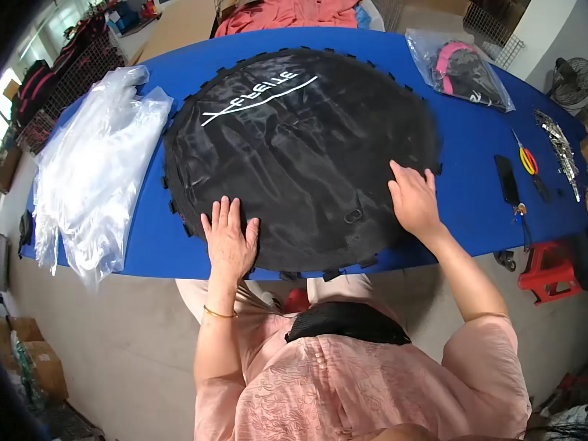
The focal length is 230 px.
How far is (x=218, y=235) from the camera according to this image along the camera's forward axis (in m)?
0.420

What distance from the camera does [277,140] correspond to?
532mm

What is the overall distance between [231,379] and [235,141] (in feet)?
1.746

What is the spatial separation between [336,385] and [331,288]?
1.204 ft

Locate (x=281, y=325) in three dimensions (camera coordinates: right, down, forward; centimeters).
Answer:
(-3.6, 26.0, 52.2)

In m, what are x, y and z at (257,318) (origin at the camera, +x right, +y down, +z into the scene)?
(-0.096, 0.244, 0.528)

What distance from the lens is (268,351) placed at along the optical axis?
45.1cm

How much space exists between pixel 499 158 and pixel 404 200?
1.480ft

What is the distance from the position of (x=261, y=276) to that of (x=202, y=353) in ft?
0.635

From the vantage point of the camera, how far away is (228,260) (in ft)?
1.260

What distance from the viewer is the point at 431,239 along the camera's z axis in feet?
1.169

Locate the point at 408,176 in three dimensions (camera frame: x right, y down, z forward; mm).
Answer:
(235, -92, 420)

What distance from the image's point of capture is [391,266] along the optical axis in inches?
16.03

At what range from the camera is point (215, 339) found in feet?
1.121

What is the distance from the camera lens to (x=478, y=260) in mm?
1048

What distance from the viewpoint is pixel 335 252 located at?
436 mm
